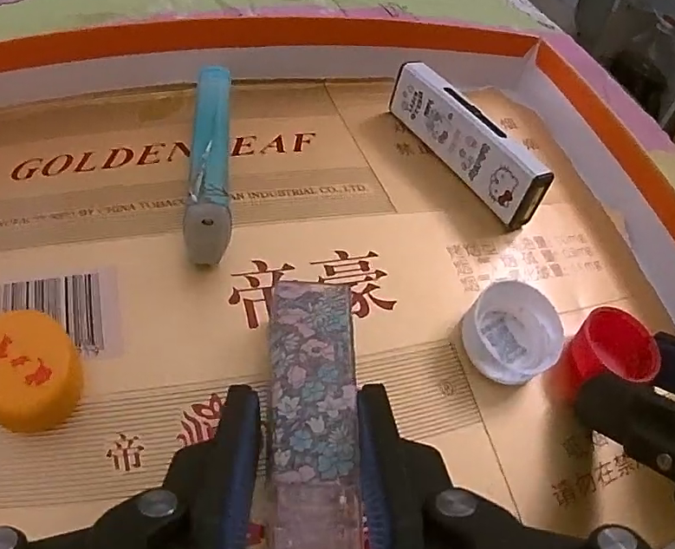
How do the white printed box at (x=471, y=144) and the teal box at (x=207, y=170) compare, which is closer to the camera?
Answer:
In the comparison between the white printed box at (x=471, y=144) and the teal box at (x=207, y=170), the closer to the camera is the teal box.
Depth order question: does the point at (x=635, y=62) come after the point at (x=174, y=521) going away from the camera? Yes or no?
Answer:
yes
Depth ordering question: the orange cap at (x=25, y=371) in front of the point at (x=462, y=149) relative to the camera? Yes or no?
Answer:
yes
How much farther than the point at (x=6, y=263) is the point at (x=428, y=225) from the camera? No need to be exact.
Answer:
The front-to-back separation from the point at (x=6, y=263) back to the point at (x=428, y=225) is 4 centimetres.
